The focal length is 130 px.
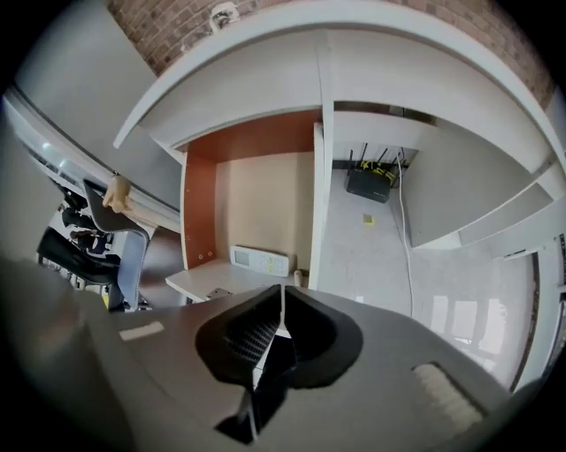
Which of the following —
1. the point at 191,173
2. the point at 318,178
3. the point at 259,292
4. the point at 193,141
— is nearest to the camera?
the point at 259,292

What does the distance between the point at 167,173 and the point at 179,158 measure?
430mm

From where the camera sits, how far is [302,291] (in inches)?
3.70

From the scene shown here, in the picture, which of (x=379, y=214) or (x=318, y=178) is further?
(x=379, y=214)

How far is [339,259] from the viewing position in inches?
23.20

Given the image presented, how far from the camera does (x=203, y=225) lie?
0.976 feet

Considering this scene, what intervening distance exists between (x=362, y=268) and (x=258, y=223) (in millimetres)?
531

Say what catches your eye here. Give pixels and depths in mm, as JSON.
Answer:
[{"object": "black router", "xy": [372, 184], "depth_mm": 613}, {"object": "white remote", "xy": [259, 260], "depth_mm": 295}]

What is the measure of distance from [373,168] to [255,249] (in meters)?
0.741

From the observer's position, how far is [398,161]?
53.7cm

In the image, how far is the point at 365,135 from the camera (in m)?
0.448

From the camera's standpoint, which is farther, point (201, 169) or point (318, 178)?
point (201, 169)

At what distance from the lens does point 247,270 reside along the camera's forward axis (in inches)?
11.85

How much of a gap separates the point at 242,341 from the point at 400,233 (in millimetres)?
762

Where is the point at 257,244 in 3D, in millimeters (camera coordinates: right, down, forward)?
(-62, 53, 314)

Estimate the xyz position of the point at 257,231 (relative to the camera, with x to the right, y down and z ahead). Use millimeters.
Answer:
(-61, 23, 312)

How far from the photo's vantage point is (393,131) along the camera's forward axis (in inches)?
14.92

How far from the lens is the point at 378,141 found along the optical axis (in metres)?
0.459
